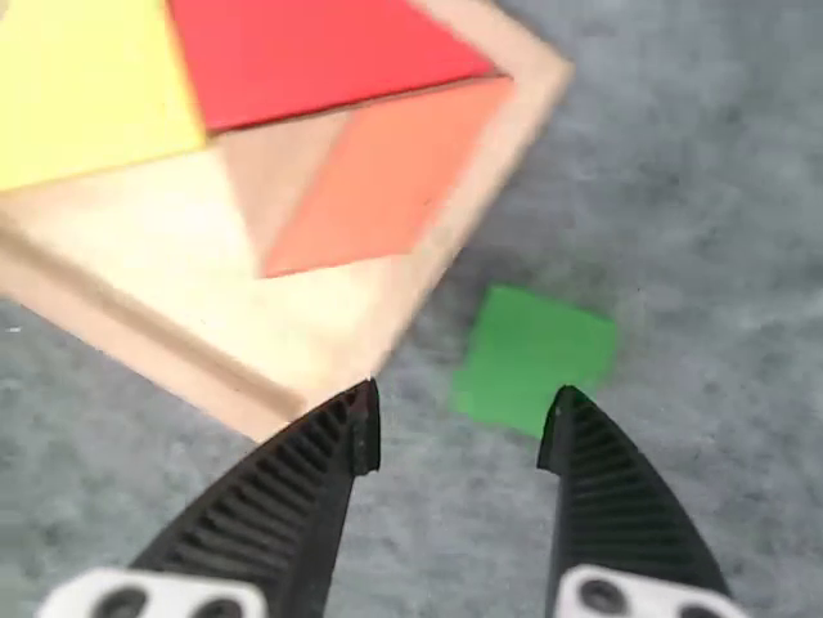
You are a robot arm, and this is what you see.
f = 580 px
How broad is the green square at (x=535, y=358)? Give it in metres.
About 0.035 m across.
